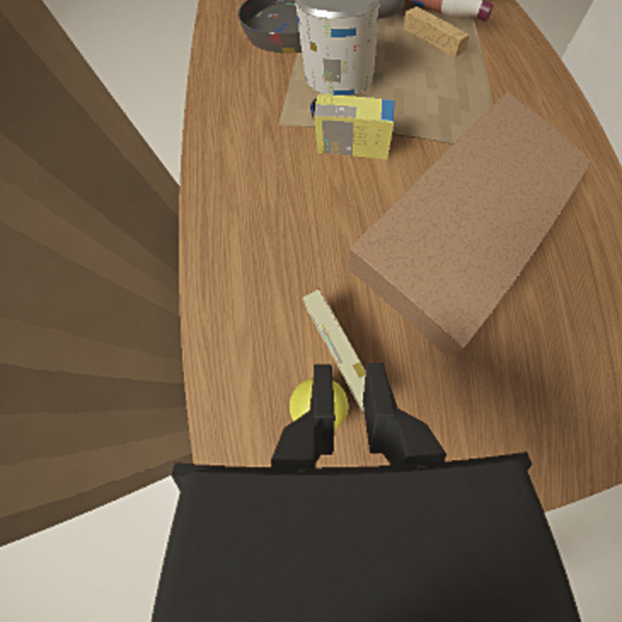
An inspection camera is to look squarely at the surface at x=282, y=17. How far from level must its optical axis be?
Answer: 90 degrees
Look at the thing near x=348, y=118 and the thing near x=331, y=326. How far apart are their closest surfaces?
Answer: 0.15 meters
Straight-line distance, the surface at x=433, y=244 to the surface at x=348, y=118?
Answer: 0.13 meters
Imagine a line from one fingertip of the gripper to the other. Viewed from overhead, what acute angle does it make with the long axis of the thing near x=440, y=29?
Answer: 46 degrees
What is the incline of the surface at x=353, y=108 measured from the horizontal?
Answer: 1 degree
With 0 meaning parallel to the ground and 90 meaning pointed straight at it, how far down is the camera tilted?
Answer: 77 degrees
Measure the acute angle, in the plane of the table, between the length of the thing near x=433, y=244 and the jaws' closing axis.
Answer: 47 degrees
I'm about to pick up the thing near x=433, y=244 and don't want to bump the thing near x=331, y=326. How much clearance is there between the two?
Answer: 0.03 meters
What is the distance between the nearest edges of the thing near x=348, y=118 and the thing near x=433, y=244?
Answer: 0.05 meters
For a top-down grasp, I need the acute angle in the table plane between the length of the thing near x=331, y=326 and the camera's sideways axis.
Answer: 62 degrees
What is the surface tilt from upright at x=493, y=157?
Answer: 90 degrees
